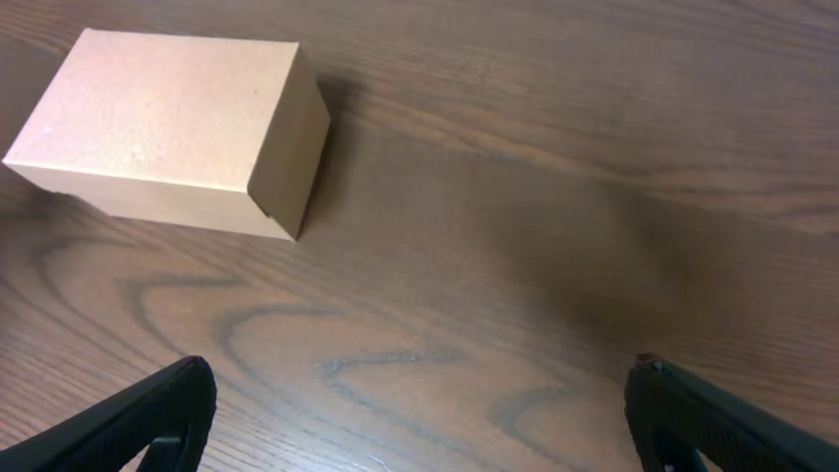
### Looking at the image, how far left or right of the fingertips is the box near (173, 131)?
Left 17.4 cm

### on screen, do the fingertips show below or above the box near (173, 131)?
Below

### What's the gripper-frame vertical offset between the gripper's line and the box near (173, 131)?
Up 1.2 cm

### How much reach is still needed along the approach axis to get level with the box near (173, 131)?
~23.2 cm

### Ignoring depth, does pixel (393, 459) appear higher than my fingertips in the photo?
No

